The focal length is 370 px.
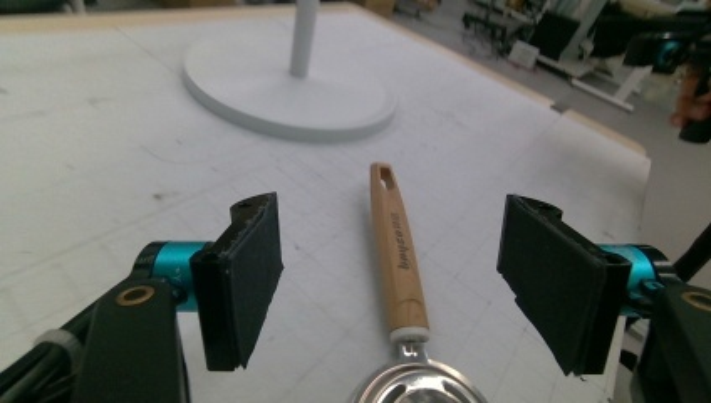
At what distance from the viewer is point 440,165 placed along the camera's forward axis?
0.322 meters

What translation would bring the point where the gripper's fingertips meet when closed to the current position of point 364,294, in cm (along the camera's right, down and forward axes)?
(-0.5, 4.4, 8.8)

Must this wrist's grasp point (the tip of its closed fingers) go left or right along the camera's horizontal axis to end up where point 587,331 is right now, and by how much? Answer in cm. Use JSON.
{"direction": "right", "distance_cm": 3.5}

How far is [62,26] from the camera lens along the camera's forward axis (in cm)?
34.5

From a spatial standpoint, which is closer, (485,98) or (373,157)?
(373,157)

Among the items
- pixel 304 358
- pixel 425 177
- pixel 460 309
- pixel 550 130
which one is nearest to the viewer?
pixel 304 358

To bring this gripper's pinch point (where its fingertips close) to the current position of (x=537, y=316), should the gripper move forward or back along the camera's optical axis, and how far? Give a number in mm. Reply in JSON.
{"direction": "back", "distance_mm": 27}

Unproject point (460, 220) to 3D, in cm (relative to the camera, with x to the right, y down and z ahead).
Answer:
(7.7, 1.4, 27.0)

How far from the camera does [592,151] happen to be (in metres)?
0.431

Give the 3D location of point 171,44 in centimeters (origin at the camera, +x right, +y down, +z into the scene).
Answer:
(-18.8, -16.1, 37.0)

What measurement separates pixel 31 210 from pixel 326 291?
6.35 inches

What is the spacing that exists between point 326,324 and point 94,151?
0.614 ft

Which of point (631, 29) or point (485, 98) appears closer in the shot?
point (631, 29)

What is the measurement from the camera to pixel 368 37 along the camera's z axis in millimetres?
541

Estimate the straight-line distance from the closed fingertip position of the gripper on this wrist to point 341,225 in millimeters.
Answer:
125

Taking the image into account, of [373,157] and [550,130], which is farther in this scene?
[550,130]

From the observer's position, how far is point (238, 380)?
0.154 meters

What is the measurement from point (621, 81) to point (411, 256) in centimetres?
392.9

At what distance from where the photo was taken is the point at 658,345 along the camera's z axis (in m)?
0.063

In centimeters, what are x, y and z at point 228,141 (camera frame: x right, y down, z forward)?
(-9.5, -4.5, 27.3)

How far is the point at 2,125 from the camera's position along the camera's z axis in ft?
0.759

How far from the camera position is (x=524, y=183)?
0.333 m

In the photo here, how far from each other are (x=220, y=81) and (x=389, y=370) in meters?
0.269

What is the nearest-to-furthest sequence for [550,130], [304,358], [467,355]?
1. [304,358]
2. [467,355]
3. [550,130]

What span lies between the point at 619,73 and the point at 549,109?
3.640 m

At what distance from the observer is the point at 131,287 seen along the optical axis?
66 mm

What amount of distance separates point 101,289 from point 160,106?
169 mm
